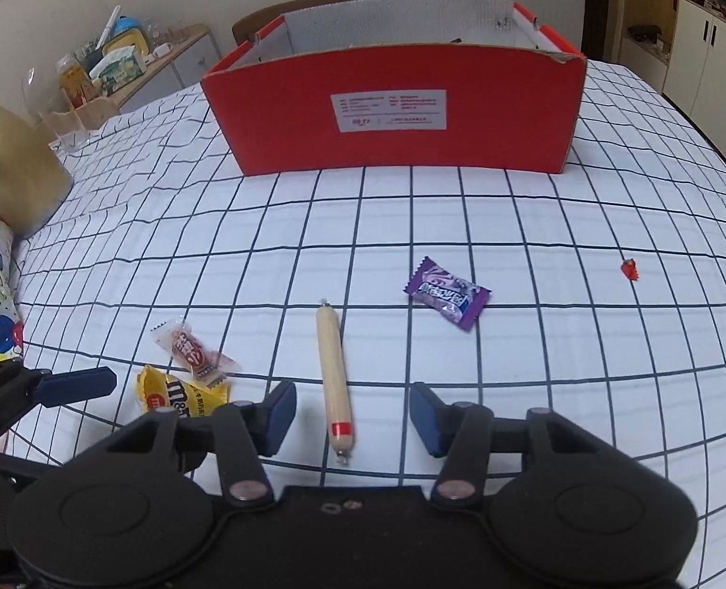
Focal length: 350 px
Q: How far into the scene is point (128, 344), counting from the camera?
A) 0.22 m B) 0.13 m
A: A) 0.22 m
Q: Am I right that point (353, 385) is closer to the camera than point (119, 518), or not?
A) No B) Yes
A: A) No
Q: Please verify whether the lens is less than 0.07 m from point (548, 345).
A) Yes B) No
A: B) No
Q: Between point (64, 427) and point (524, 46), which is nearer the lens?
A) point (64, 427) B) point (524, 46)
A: A) point (64, 427)
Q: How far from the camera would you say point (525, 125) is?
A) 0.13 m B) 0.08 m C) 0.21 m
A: C) 0.21 m
